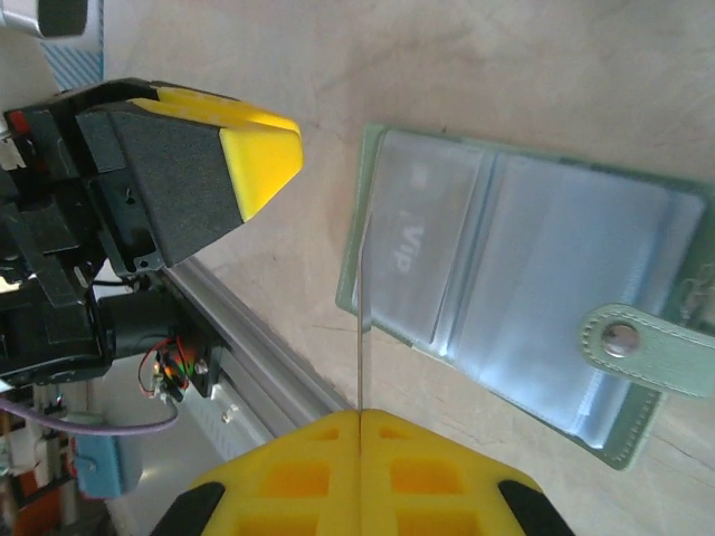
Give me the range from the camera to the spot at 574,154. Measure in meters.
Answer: 0.162
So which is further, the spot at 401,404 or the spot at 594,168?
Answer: spot at 401,404
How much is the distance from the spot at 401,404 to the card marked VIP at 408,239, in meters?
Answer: 0.092
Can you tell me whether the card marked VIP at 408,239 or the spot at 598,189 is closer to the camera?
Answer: spot at 598,189
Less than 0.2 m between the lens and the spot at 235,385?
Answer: Nope.
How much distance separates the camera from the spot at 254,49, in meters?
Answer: 0.301
